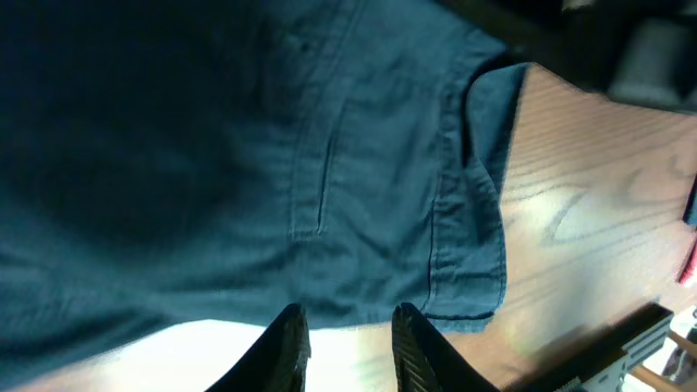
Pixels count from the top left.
Q1. By how much, and which way, is the navy garment at (255, 143) off to the side of the gripper in centimeters? Answer in JSON. Use signs: + is right.
A1. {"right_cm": -4.4}

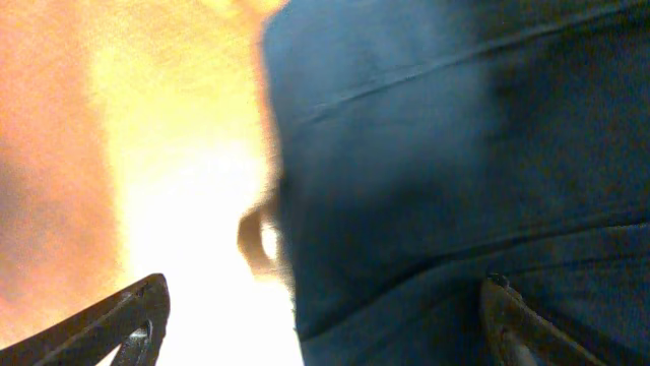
Q2. By how much, and which way, is the navy garment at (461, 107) off to the side of the gripper in centimeters? Answer in JSON. Use signs: + is right.
A2. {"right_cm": 4.6}

